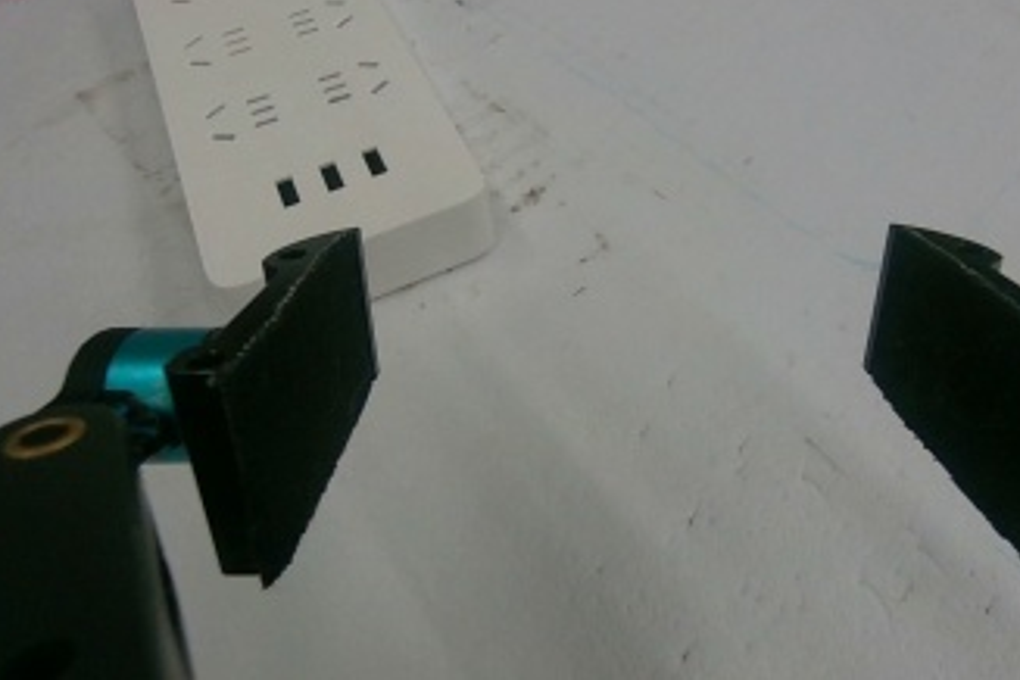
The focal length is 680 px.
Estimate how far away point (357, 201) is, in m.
0.206
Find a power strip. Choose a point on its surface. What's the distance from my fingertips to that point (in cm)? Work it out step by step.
Where the fingertips would meet: pixel (620, 344), depth: about 11.2 cm
Power strip: pixel (316, 141), depth: about 22.0 cm
Forward = object depth - fingertip depth = 22.0 - 11.2 = 10.8 cm
Right of the fingertips: about -9.0 cm
Down from the fingertips: about -6.0 cm
Straight-line distance = sqrt(forward^2 + right^2 + down^2) = sqrt(10.8^2 + (-9.0)^2 + (-6.0)^2) = 15.3 cm
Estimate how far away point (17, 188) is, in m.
0.249
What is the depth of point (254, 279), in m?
0.190
